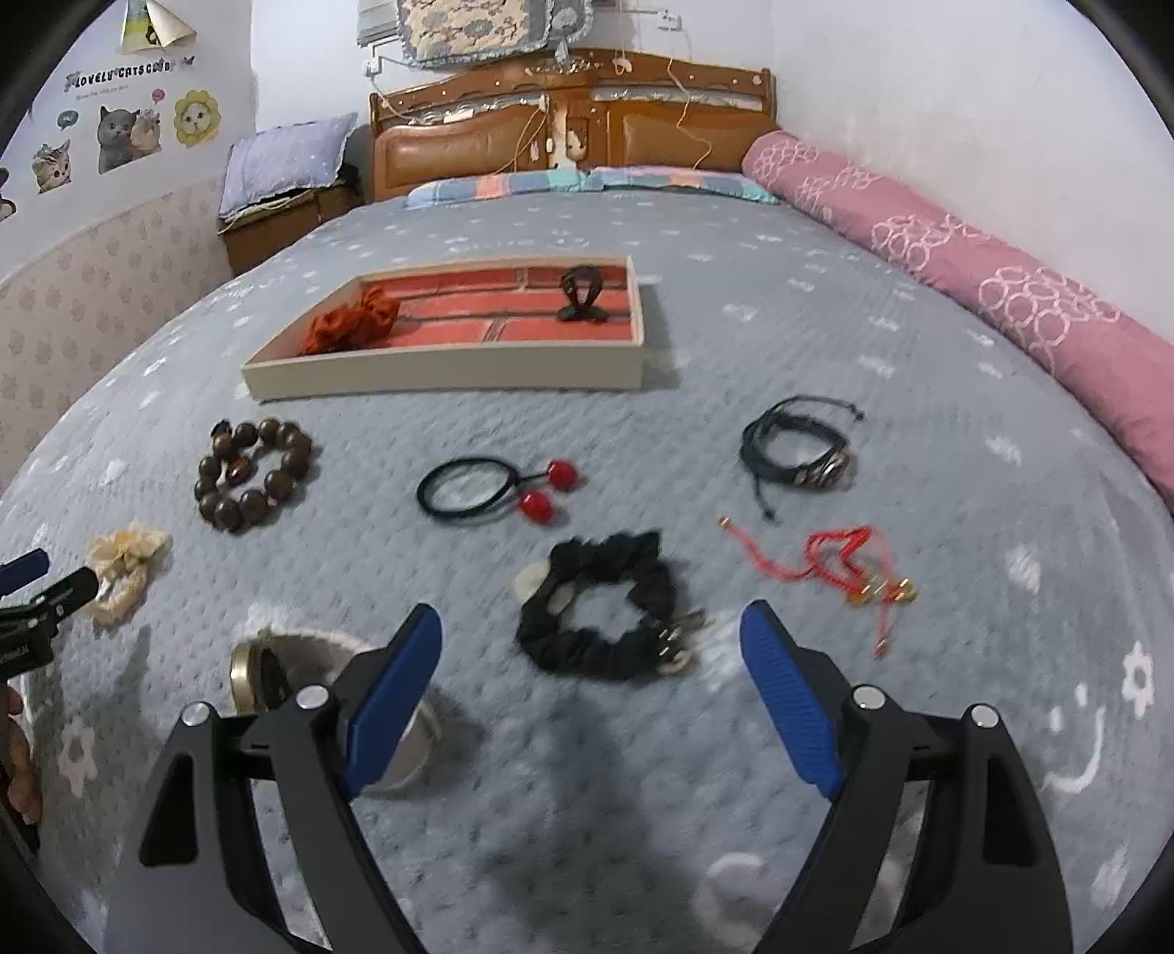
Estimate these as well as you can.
**Would you mind estimating how wide the black scrunchie at x=646, y=647 is, in mm? Roughly is fine. Just the number.**
57

**The black scrunchie at x=646, y=647 from the wooden headboard at x=532, y=111, distance, in mm? Roughly is fine. Just the number.**
2045

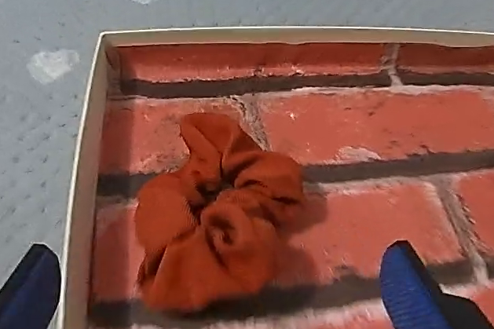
**Would you mind estimating how wide the orange scrunchie at x=206, y=221 is, in mm? Roughly is fine. Just the number.**
70

